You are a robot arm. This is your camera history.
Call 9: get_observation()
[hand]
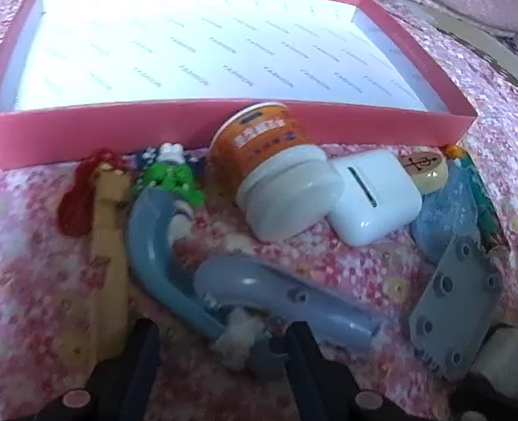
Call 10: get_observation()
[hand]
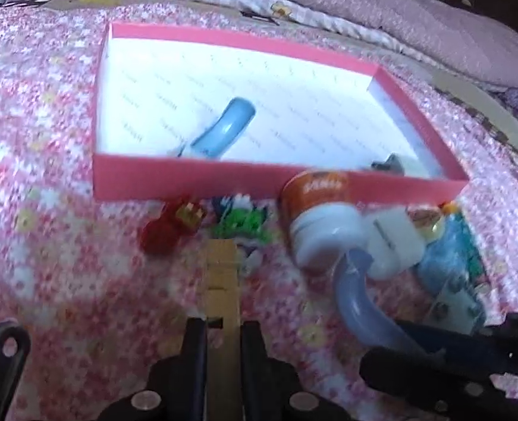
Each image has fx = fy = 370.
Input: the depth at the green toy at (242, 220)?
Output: 7 inches
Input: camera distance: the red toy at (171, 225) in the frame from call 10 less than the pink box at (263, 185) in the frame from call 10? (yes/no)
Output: yes
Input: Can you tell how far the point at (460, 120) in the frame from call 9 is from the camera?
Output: 8 inches
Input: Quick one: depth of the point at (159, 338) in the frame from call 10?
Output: 6 inches
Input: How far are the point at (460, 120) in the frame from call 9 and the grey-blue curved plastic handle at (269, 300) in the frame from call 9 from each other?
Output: 7 inches
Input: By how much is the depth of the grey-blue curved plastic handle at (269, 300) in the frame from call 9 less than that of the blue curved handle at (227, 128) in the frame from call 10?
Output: 4 inches
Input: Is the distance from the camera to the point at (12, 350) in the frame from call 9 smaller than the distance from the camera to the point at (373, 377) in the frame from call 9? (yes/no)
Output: yes
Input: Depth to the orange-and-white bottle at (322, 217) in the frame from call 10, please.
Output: 7 inches
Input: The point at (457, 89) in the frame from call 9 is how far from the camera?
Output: 9 inches
